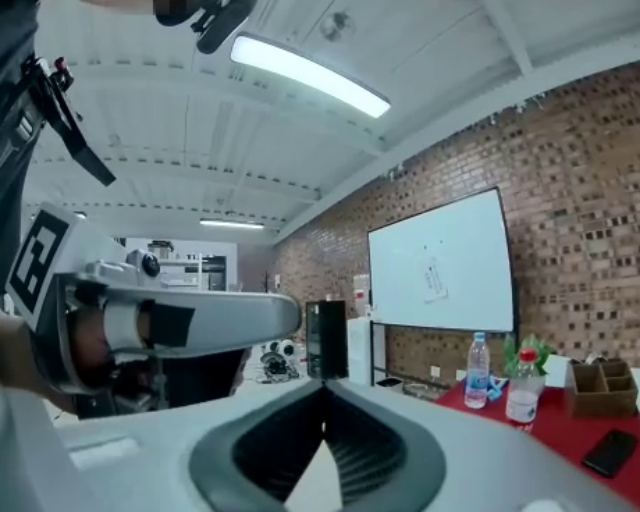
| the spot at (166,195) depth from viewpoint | 131.6 in |
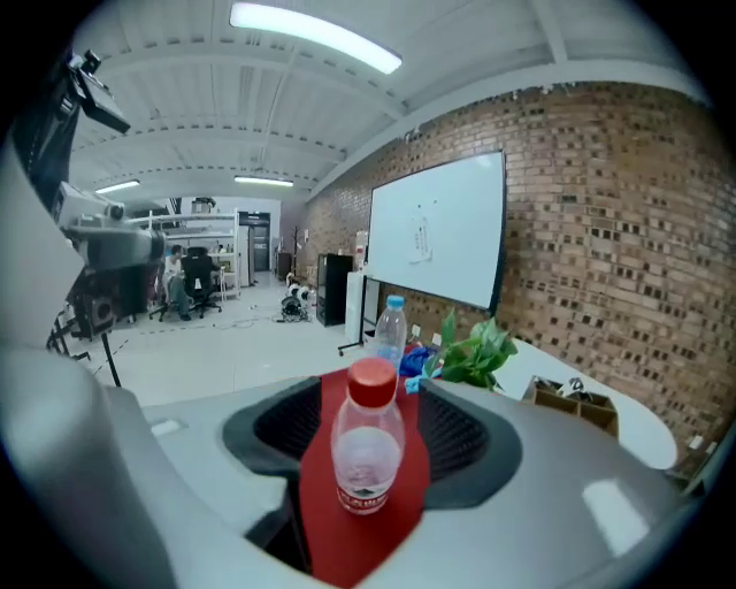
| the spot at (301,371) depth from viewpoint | 61.8 in |
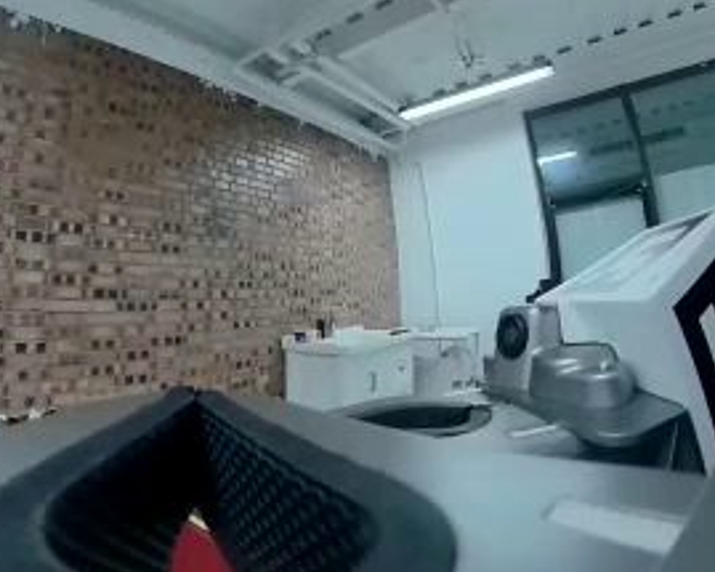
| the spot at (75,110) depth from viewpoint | 58.4 in |
